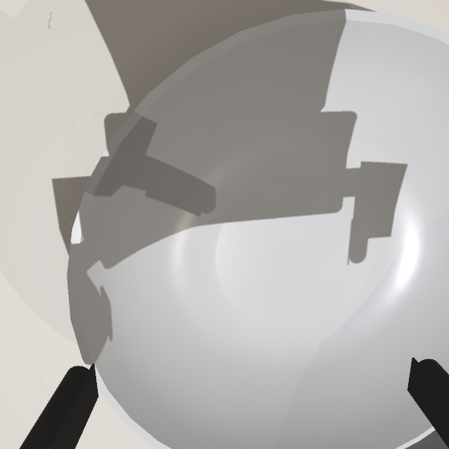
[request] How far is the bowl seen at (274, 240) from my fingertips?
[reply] 67 millimetres
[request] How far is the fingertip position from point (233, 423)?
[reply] 65 millimetres
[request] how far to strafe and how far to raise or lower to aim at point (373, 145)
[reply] 57 millimetres to the right; 74 millimetres up
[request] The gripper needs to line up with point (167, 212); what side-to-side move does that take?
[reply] 33 millimetres to the left
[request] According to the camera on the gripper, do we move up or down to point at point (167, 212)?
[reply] Up
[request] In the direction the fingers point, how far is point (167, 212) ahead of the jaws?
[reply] 44 millimetres
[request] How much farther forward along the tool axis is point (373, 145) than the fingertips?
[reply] 58 millimetres
